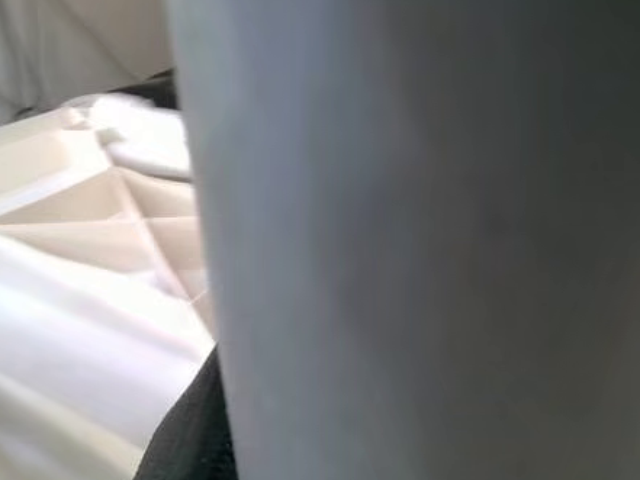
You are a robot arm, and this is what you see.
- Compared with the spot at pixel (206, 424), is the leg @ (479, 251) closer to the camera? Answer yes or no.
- Yes
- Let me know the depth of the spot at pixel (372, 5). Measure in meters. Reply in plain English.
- Measured from the camera, the spot at pixel (372, 5) is 0.042 m away.
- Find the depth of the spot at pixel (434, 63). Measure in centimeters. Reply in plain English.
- Seen from the camera, the spot at pixel (434, 63) lies at a depth of 4.2 cm.
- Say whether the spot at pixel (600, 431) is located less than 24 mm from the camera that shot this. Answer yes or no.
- No
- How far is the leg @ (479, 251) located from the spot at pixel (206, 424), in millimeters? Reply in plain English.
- Measured point to point, the leg @ (479, 251) and the spot at pixel (206, 424) are 39 mm apart.
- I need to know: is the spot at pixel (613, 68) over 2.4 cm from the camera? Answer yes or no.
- Yes
